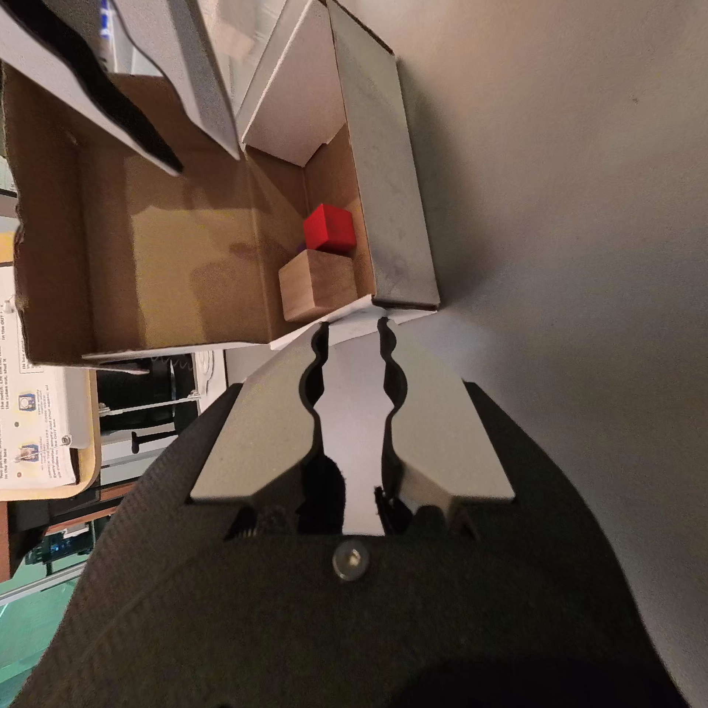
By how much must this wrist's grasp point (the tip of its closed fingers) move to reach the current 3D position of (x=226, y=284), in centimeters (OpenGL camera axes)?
(-8.8, 3.3, -5.4)

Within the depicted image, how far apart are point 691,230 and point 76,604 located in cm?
17.5

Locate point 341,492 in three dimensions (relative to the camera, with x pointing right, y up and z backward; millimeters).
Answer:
(-10, -110, -236)

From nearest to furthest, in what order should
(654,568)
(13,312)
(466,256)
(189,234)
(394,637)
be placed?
(394,637), (654,568), (466,256), (189,234), (13,312)

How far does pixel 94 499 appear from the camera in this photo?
190.0 centimetres

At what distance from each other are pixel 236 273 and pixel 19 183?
0.106 meters

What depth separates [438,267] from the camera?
16.2 cm

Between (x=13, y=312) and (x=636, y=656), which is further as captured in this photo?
(x=13, y=312)

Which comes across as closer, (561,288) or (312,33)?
(561,288)

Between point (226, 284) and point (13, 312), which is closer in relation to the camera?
point (226, 284)

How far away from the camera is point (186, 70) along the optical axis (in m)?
0.105

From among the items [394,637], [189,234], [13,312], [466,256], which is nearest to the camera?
[394,637]

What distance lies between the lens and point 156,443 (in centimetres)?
324.4

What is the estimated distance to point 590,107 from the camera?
0.109m

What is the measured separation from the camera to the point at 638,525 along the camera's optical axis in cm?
10.7

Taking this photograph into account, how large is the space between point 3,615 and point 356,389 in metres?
5.704

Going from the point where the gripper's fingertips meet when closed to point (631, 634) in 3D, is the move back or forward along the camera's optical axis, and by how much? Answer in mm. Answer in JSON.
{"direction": "back", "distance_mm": 107}

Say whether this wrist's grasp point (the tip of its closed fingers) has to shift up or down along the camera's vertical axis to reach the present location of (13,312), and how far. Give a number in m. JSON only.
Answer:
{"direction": "up", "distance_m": 0.037}

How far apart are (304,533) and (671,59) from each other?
0.285 m

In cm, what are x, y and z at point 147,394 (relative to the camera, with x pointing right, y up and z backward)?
(-135.6, -26.7, -194.9)

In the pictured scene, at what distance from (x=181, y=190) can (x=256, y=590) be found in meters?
0.239

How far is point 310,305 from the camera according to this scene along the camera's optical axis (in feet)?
0.614

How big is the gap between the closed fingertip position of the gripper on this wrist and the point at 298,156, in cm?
16.6

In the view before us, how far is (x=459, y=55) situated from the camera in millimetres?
146

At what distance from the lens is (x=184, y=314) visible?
197 millimetres

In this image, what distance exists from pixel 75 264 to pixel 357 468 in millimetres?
223

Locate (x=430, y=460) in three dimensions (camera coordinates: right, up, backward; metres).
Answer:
(0.018, -0.025, -0.070)
